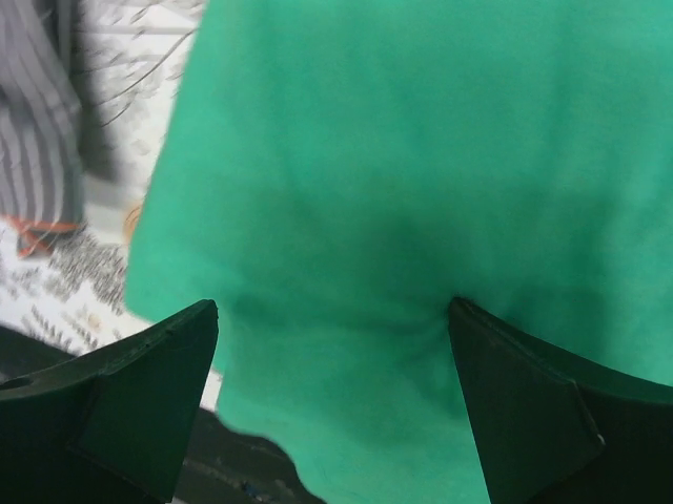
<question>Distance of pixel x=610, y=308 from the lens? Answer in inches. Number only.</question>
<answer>4.7</answer>
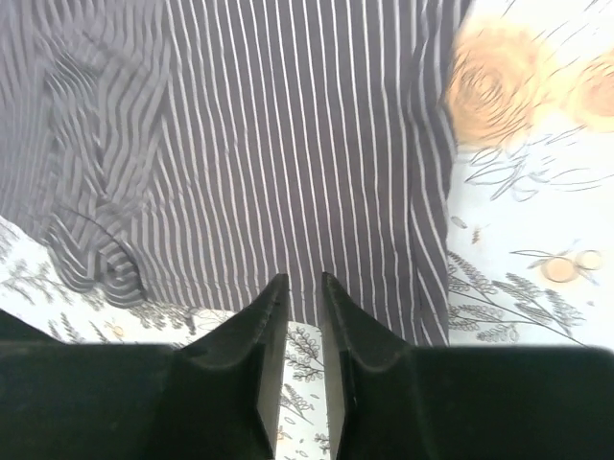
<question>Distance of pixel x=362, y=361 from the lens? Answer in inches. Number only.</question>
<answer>2.5</answer>
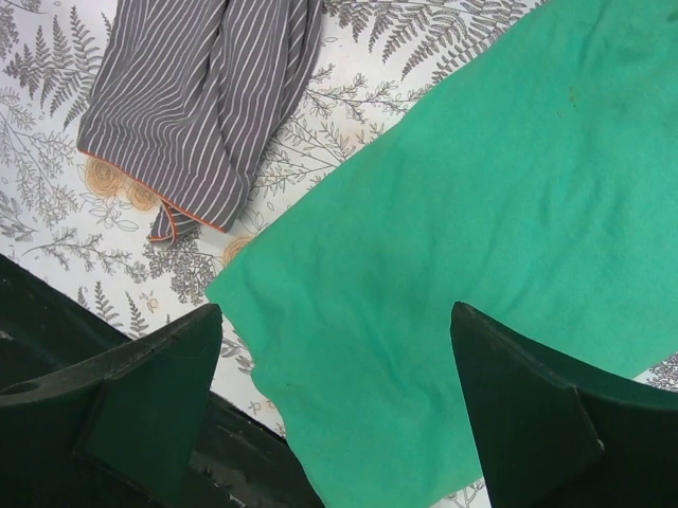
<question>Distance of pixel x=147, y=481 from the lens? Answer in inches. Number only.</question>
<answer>3.6</answer>
